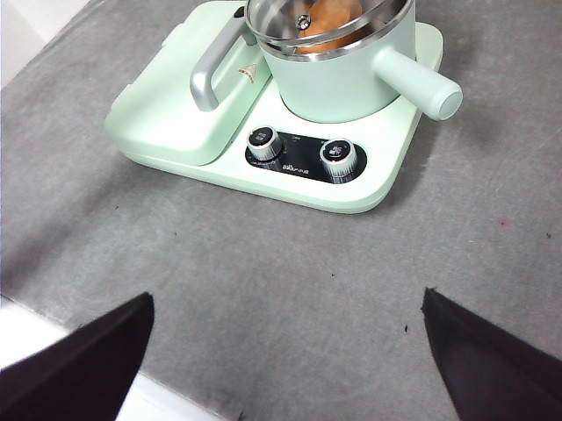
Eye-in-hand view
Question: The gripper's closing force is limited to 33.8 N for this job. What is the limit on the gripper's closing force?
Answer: 33.8 N

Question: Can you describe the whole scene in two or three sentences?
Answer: A pale green electric cooking appliance with two control knobs stands on a dark grey, speckled surface. A pot with a see-through lid sits on its right side, with something orange-brown visible inside, and a flat panel with a grey handle is on its left. Two dark gripper fingers reach in from the bottom corners.

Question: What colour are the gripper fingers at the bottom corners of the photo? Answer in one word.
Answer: Black

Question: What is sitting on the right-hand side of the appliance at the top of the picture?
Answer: A cooking pot with a lid

Question: How far away from the viewer does the steamer at 351,79 sit? Spell it out.
Answer: fifteen inches

